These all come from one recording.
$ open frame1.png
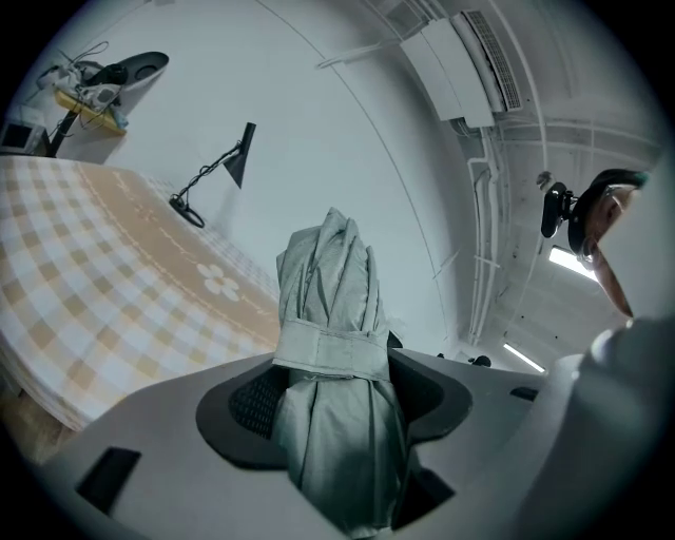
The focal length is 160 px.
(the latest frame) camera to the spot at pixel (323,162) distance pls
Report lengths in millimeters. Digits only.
967

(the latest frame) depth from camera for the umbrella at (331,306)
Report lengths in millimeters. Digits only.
98

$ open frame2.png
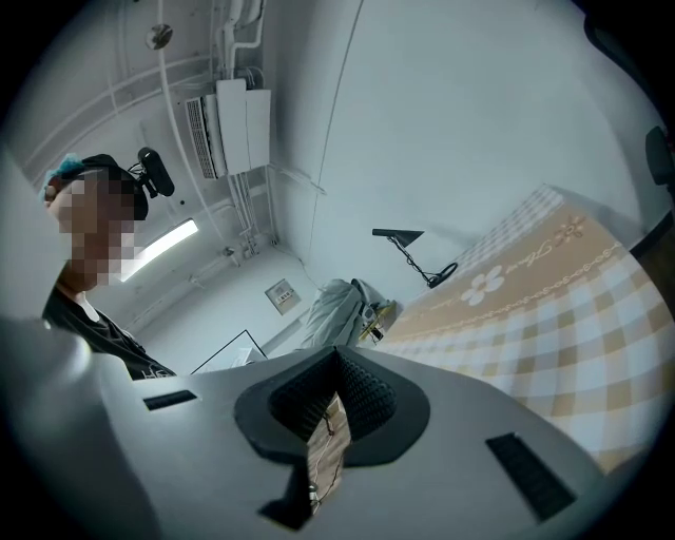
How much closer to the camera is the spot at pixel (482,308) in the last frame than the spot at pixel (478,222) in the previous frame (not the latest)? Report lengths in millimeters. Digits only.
1077

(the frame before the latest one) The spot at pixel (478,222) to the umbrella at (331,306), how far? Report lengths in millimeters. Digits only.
2162

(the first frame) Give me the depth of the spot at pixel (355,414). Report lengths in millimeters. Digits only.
71

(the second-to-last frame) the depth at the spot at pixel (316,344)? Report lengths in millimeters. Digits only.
88

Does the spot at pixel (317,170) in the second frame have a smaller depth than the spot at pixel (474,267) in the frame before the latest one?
Yes

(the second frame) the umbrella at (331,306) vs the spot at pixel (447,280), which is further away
spot at pixel (447,280)

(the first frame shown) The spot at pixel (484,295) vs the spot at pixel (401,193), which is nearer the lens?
spot at pixel (401,193)

